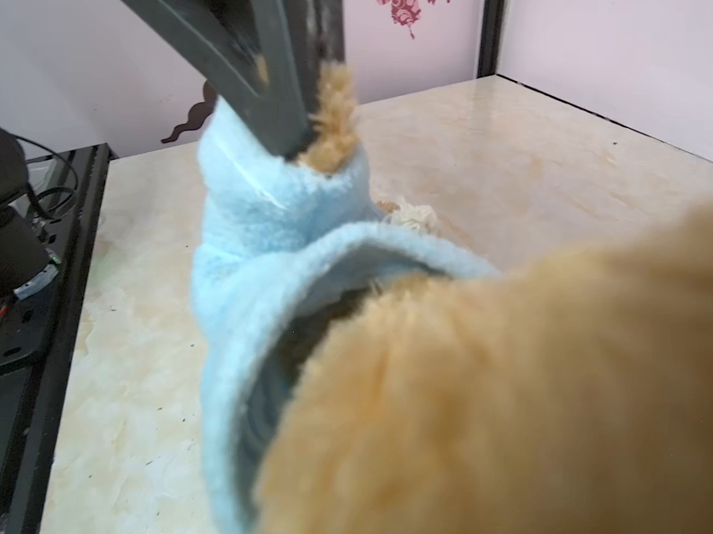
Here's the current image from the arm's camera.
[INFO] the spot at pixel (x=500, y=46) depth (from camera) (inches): 28.7
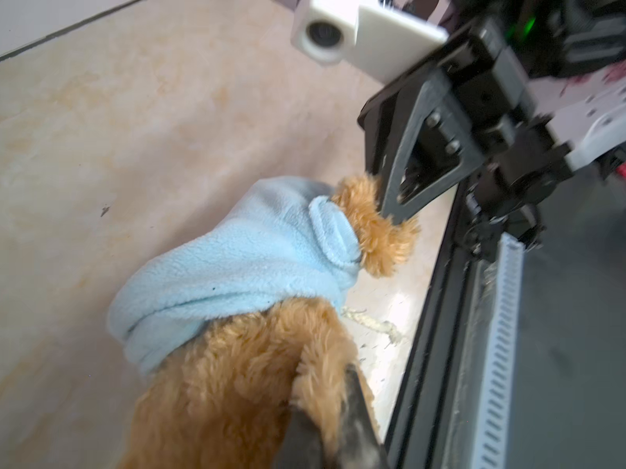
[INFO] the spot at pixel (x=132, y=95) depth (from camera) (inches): 16.5
